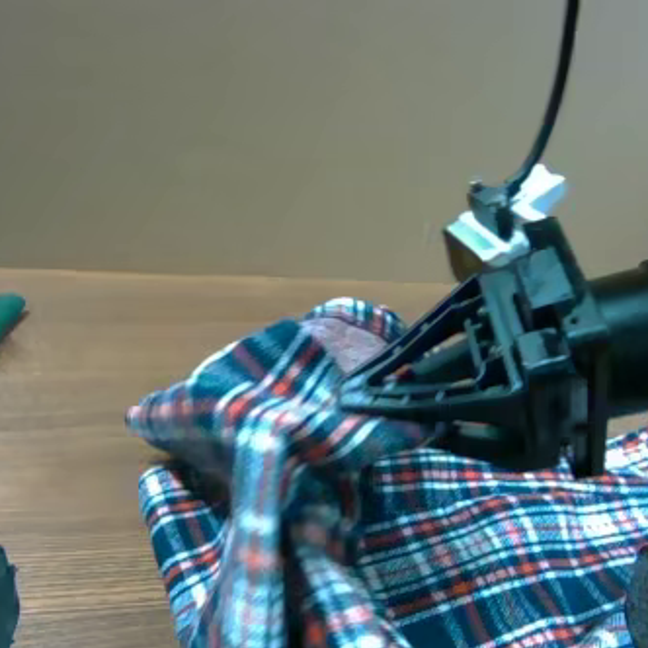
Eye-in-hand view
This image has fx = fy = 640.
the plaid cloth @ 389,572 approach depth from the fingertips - 6 inches
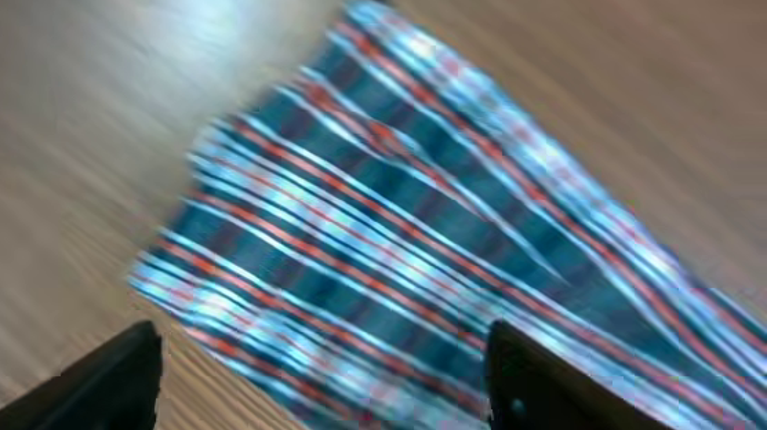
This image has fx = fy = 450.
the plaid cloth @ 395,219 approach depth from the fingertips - 6 inches
